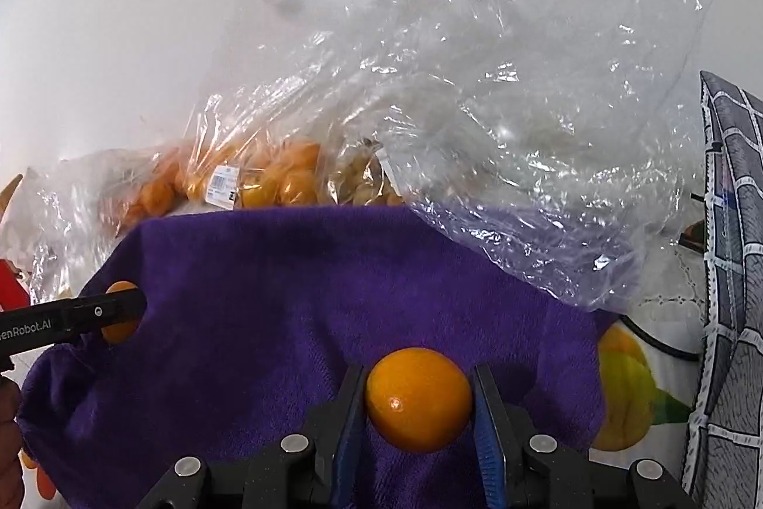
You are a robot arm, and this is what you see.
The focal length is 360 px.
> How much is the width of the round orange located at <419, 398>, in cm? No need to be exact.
3
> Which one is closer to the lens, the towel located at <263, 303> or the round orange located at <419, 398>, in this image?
round orange
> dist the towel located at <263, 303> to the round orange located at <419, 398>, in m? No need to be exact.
0.14
